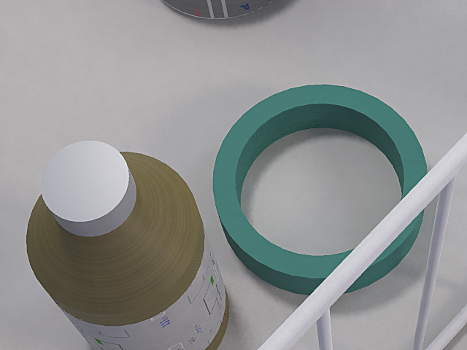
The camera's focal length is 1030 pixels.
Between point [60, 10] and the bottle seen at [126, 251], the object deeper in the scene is point [60, 10].
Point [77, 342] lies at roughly 46.7 cm from the camera.
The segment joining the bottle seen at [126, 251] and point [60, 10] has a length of 23.1 cm.
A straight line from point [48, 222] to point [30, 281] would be 12.7 cm long.
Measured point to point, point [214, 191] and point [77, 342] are 9.3 cm apart.
